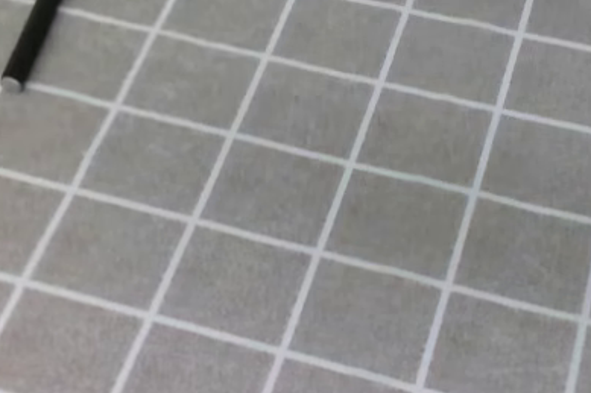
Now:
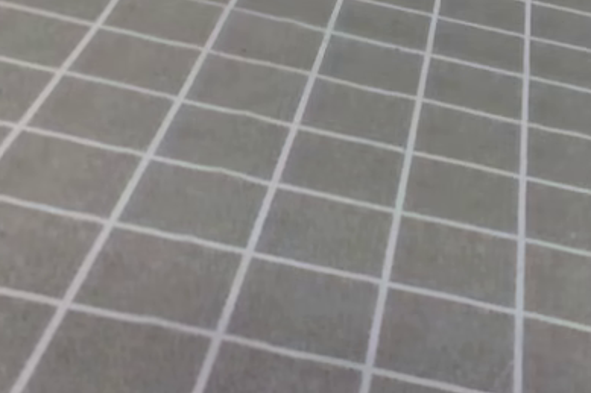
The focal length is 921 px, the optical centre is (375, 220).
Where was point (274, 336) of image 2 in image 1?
[521, 192]
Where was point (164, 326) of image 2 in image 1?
[430, 184]
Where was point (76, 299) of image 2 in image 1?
[359, 159]
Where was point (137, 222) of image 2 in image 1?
[401, 82]
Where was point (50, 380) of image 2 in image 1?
[346, 232]
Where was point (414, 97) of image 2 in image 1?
out of view
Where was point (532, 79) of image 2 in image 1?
out of view
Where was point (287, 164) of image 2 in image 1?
[533, 11]
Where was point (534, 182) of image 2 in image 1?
out of view
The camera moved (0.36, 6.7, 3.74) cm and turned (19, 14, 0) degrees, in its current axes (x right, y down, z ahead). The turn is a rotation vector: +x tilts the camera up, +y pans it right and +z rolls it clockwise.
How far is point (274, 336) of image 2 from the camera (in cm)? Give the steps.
In image 1: (521, 192)
Lens distortion: small
Without the rotation = (521, 192) rotated by (-19, -14, 0) degrees = (294, 507)
Parallax in y = 507 − 336 = 171 px
Pixels from centre = 507 − 220 = 287 px
Depth = (focal length × move down − pixels from centre × move ahead) / parallax = (921 × 6.7 − 287 × 3.74) / 171 = (6170.7 − 1073.38) / 171 = 5097.32 / 171 = 29.8 cm
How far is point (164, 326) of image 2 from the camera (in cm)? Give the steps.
In image 1: (430, 184)
Lens distortion: small
Without the rotation = (430, 184) rotated by (-19, -14, 0) degrees = (198, 501)
Parallax in y = 501 − 326 = 175 px
Pixels from centre = 501 − 220 = 281 px
Depth = (focal length × move down − pixels from centre × move ahead) / parallax = (921 × 6.7 − 281 × 3.74) / 175 = (6170.7 − 1050.94) / 175 = 5119.76 / 175 = 29.3 cm
